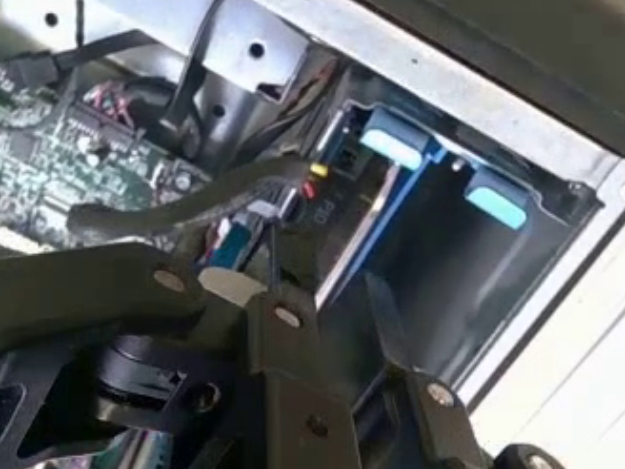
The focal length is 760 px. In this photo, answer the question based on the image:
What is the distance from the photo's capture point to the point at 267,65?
24.9 centimetres

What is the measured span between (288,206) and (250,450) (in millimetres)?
135

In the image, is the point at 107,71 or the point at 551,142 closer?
the point at 551,142

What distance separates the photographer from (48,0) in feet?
1.094

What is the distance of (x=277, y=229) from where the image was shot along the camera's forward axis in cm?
14.9

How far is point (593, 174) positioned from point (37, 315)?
0.141 metres

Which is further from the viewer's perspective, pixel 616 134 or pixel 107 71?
pixel 107 71

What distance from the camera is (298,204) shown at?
0.697 ft

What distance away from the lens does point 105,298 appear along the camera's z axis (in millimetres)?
97

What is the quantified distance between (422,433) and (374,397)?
1.8 centimetres

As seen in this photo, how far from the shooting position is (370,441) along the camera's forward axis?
0.121m

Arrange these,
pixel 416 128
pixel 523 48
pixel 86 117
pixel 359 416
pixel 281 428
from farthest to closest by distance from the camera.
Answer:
pixel 86 117, pixel 416 128, pixel 523 48, pixel 359 416, pixel 281 428

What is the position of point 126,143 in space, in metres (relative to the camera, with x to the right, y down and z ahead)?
(-0.082, -0.040, 0.339)

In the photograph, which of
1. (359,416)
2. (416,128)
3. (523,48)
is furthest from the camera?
(416,128)

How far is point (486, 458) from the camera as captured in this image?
112 millimetres

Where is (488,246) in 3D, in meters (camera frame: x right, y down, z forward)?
(0.059, 0.005, 0.257)

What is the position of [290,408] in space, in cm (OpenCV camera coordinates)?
(-0.3, 2.1, 9.1)

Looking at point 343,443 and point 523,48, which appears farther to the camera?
point 523,48

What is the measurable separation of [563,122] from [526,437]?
280 millimetres

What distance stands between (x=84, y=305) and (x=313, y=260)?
0.058 m

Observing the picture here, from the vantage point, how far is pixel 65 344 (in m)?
0.090

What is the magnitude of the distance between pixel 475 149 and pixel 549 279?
0.039m

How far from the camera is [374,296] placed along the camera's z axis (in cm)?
14.5
